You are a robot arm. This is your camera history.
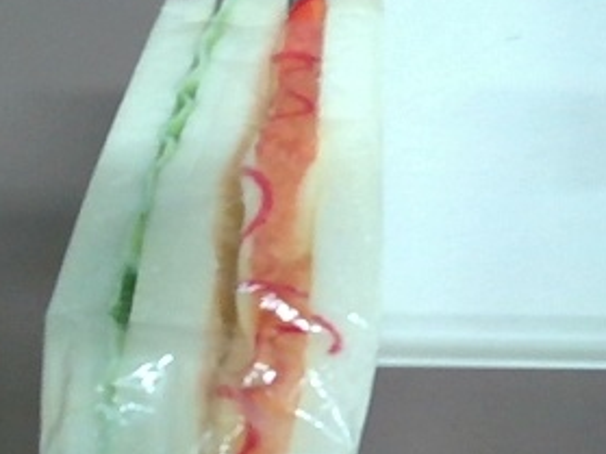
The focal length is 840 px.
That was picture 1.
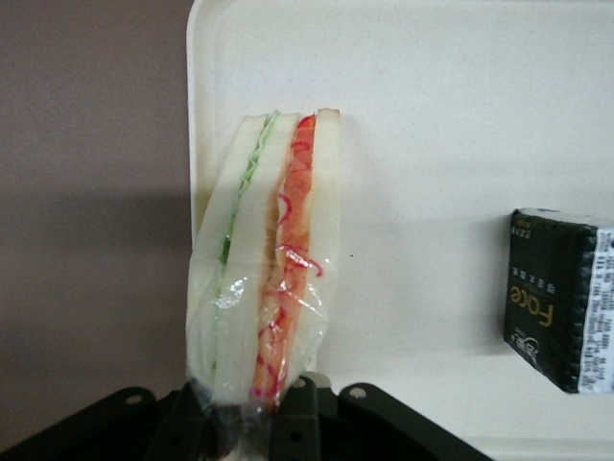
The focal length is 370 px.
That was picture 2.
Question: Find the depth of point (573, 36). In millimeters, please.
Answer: 183mm

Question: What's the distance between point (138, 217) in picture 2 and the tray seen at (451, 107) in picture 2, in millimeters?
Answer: 174mm

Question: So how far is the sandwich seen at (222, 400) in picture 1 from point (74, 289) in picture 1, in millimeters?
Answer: 30mm

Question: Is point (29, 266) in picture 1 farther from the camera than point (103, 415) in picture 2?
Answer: yes

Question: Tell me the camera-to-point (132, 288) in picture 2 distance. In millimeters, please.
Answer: 207mm

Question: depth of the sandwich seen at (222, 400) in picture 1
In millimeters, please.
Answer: 118mm

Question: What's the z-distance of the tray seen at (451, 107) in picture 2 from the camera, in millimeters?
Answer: 189mm

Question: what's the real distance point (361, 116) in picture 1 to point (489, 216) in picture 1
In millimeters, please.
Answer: 194mm

